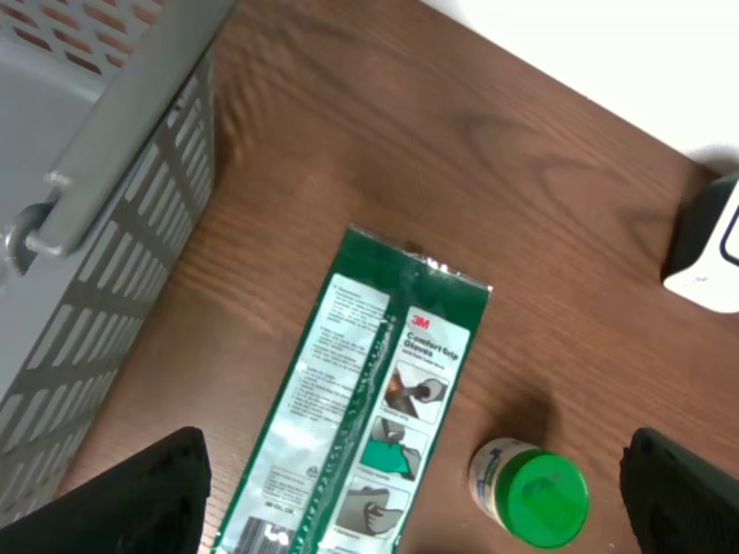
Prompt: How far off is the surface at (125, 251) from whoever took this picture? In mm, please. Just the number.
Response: 242

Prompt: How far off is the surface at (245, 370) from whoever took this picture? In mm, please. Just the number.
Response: 410

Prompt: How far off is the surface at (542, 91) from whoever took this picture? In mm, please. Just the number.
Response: 499

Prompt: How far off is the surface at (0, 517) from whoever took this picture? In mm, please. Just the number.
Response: 252

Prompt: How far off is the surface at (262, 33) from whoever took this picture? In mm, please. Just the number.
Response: 460

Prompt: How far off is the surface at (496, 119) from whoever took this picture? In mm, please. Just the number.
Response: 485

